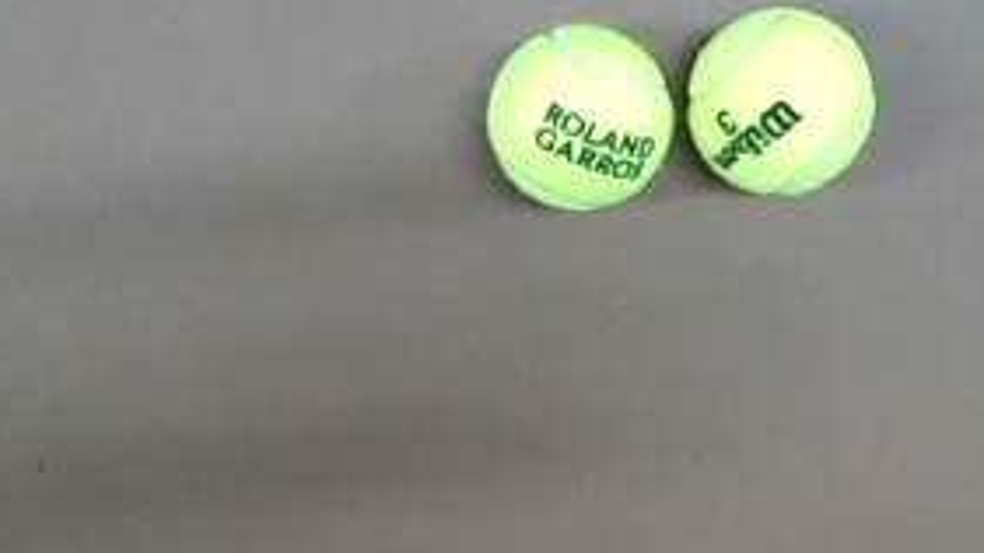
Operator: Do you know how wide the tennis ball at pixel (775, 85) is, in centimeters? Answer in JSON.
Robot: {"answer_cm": 6.4}
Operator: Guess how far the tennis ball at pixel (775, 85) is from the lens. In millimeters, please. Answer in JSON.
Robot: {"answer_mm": 467}
